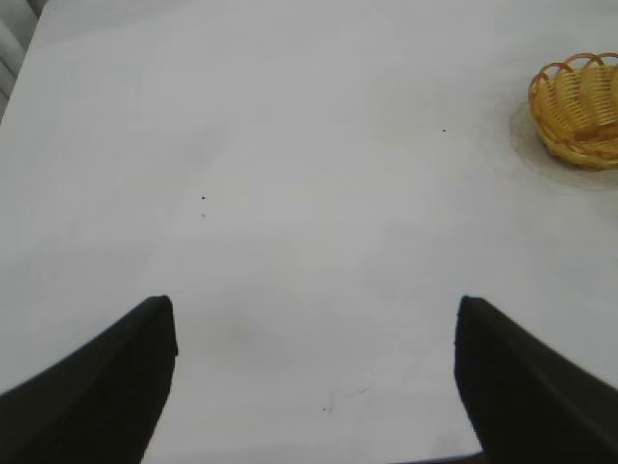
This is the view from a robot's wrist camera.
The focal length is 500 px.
point (410, 442) range from camera ... 31.4 cm
shallower of point (41, 303) and point (398, 28) ... point (41, 303)
point (422, 423) depth (from camera) ... 32.0 cm
distance between point (398, 28) and point (269, 317) ... 36.9 cm
direct distance point (557, 196)–point (287, 272) ... 23.5 cm
estimated depth of point (269, 317) ... 36.6 cm
